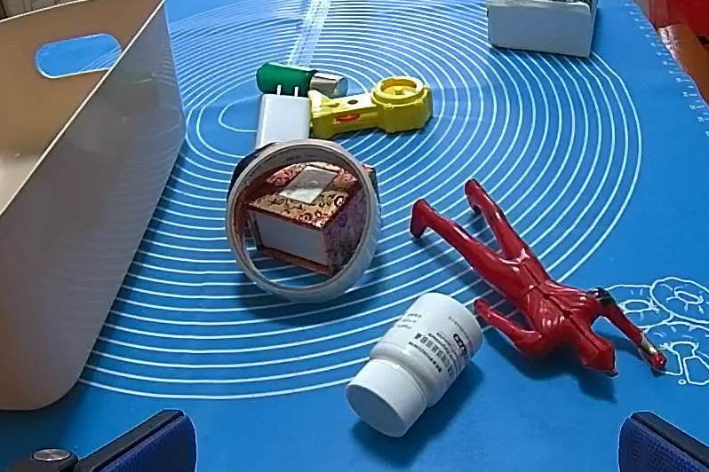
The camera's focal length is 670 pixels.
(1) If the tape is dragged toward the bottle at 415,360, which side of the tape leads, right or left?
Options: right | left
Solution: right
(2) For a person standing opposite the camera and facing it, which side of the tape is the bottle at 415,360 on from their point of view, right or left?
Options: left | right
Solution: left
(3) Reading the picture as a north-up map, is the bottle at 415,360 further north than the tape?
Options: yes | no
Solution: no
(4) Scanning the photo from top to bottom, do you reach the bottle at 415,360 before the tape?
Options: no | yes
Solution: no
